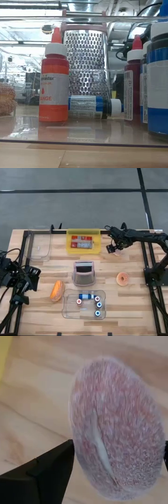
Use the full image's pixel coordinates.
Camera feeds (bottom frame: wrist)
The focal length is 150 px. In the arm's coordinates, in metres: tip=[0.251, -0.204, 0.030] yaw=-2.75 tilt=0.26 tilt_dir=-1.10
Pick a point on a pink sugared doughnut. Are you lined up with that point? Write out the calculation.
Pink sugared doughnut: pixel (116, 427)
Spot straight below the gripper: (119, 446)
Gap right in the image ≈ -0.002 m
Gap up in the image ≈ 0.015 m
Image right, in the arm's axes = (cos(yaw), sin(yaw)) = (cos(-2.75), sin(-2.75)) = (-0.924, -0.382)
Image up, in the arm's axes = (-sin(yaw), cos(yaw)) = (0.382, -0.924)
Move = gap right * image right + gap up * image up = -0.002 * (-0.924, -0.382) + 0.015 * (0.382, -0.924) = (0.008, -0.013) m
Goal = tip + move = (0.251, -0.204) + (0.008, -0.013) = (0.259, -0.217) m
Length of the move = sqrt(0.008^2 + (-0.013)^2) = 0.015 m
Lined up (within 0.02 m)? 0.015 < 0.02, so yes
